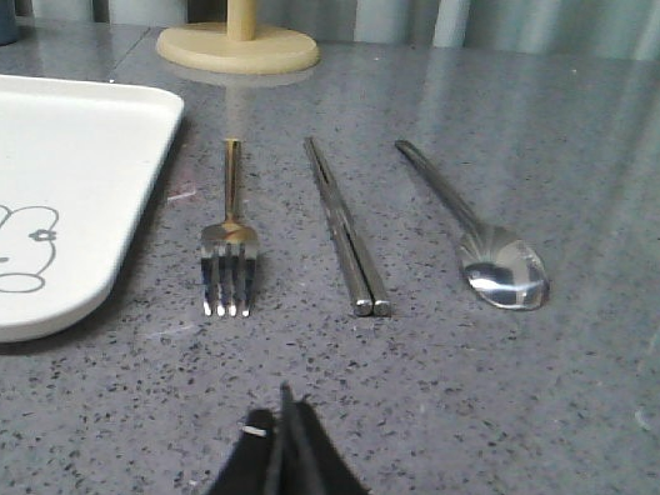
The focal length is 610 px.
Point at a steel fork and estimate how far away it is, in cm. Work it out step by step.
Position in the image: (228, 239)
Endpoints: (204, 228), (251, 228)
Apparent size = 251 - 204 = 47 px
Actual size ≈ 2.0 cm
Depth = focal length * actual size / apparent size = 610 * 2.0 / 47 = 26.0 cm
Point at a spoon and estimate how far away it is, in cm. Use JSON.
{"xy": [476, 230], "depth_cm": 29.3}
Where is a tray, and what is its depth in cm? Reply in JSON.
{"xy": [3, 201], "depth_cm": 29.8}
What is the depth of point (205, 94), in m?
0.464
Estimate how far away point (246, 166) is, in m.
0.357
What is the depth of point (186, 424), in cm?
18.8
